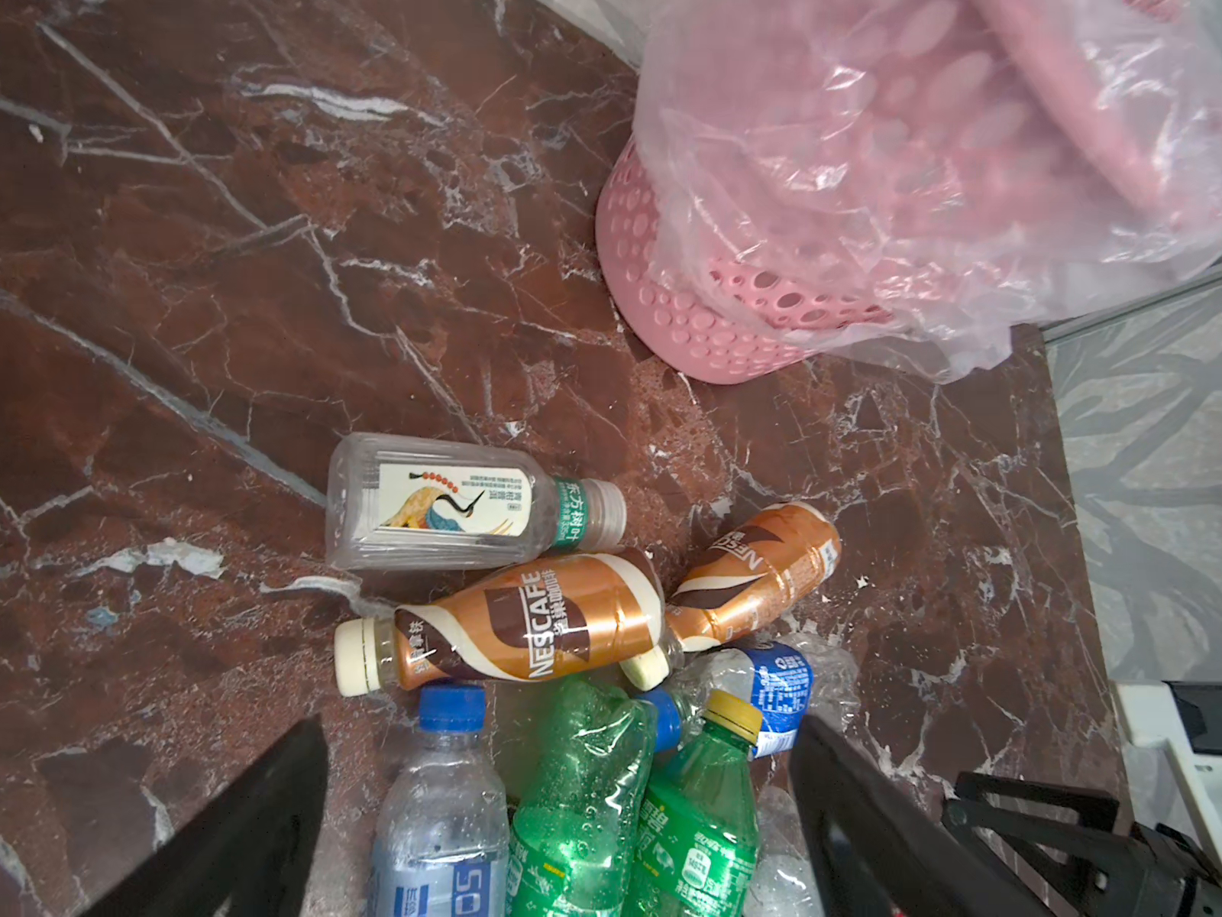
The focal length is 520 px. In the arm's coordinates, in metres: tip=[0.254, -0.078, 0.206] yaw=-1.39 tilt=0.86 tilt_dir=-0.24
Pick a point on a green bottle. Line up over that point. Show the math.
Green bottle: pixel (573, 835)
Spot straight below the gripper: (395, 677)
Error right in the image: about 0.081 m
Error up in the image: about -0.066 m
Image right, in the arm's axes = (cos(yaw), sin(yaw)) = (cos(-1.39), sin(-1.39)) = (0.180, -0.984)
Image up, in the arm's axes = (-sin(yaw), cos(yaw)) = (0.984, 0.180)
Move = error right * image right + error up * image up = 0.081 * (0.180, -0.984) + (-0.066) * (0.984, 0.180) = (-0.050, -0.092) m
Target = tip + move = (0.254, -0.078) + (-0.050, -0.092) = (0.204, -0.170) m
Length of the move = sqrt((-0.050)^2 + (-0.092)^2) = 0.105 m
Lined up already (within 0.02 m)? 0.105 >= 0.02, so no
